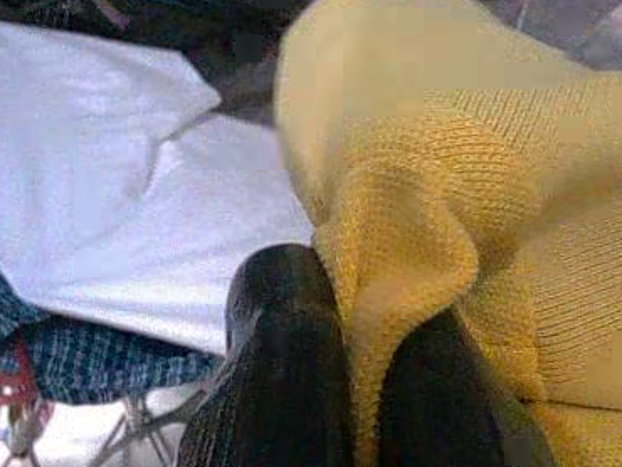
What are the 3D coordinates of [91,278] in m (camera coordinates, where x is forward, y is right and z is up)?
(0.584, -0.192, -0.040)

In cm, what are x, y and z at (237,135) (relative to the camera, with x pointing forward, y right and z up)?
(80.4, -8.8, 11.5)

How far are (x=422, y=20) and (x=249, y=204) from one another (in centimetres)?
62.5

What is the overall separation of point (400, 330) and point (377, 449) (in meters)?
0.012

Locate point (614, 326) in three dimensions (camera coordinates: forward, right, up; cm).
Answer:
(9.2, 4.1, -1.3)

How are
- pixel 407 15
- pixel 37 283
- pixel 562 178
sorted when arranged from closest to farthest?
pixel 562 178 → pixel 407 15 → pixel 37 283

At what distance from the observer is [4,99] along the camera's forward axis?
0.655 meters

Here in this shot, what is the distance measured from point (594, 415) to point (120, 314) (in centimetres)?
53.3

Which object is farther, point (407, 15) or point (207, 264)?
point (207, 264)

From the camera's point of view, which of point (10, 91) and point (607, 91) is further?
point (10, 91)

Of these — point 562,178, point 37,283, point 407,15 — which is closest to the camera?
point 562,178

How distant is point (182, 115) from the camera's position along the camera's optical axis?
77.0 cm

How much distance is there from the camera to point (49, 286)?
56.3 centimetres

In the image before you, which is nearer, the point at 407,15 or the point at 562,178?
the point at 562,178

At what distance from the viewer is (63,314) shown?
575 millimetres

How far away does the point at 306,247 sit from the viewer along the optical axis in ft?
0.255

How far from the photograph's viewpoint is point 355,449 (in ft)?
0.211

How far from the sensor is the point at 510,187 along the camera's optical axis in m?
0.077

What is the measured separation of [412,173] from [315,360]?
0.075ft

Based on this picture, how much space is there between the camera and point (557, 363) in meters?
0.090

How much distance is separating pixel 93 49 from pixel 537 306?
0.748 m

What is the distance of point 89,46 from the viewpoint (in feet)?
2.466

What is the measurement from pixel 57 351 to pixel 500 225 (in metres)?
0.579
